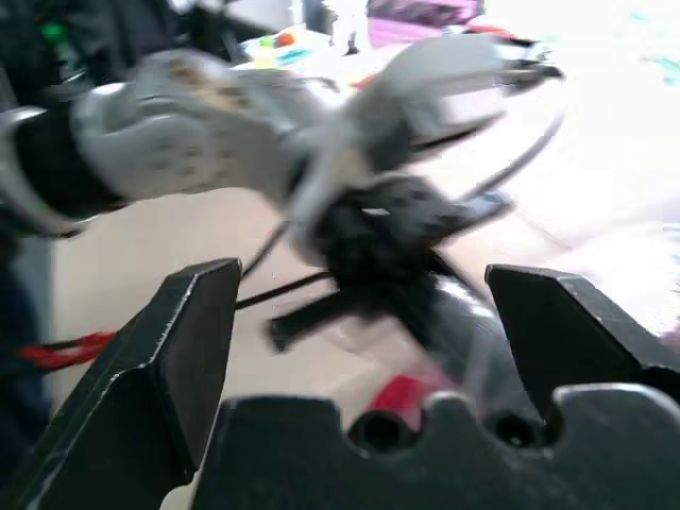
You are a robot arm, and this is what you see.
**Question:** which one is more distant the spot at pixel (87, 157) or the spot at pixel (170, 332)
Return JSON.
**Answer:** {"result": "spot at pixel (87, 157)"}

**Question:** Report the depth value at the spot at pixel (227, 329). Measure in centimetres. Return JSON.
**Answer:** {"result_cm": 9.6}

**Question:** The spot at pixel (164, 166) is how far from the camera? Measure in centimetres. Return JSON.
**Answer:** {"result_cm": 21.0}

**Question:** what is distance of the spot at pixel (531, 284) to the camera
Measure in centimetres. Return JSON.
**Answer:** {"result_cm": 8.6}

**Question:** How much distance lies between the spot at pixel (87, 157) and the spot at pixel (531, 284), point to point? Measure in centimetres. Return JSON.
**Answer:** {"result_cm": 21.1}

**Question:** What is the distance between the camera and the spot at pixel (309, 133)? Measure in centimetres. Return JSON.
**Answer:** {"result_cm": 19.6}

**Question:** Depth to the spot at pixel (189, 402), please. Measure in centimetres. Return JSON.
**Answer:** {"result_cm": 6.8}

